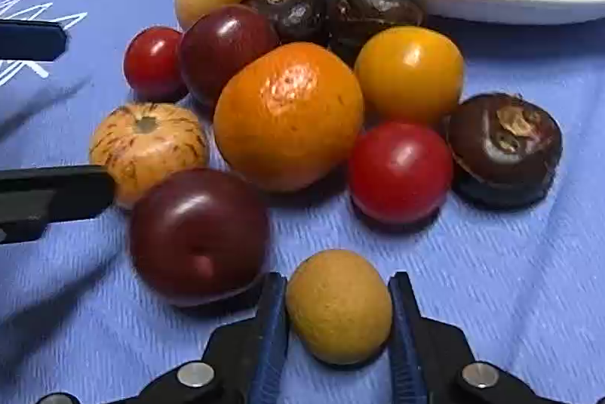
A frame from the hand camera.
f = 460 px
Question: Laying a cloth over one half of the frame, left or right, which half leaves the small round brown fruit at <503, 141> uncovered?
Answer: Left

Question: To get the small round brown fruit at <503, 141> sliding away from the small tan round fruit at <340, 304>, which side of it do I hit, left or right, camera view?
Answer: Left

